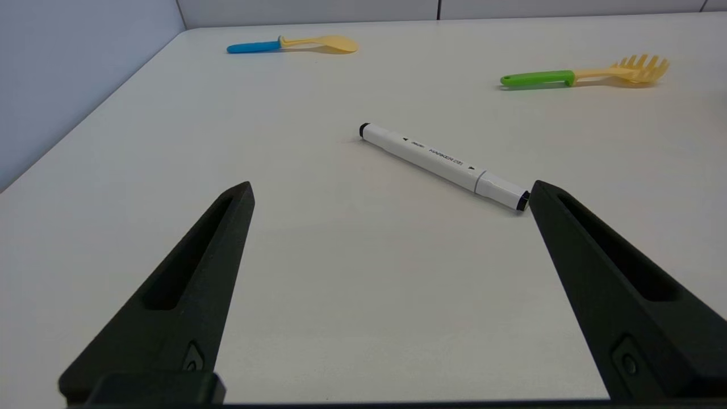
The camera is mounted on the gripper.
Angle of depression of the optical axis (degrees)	42°
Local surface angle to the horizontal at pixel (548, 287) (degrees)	0°
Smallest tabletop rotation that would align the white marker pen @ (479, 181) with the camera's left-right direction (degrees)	42°
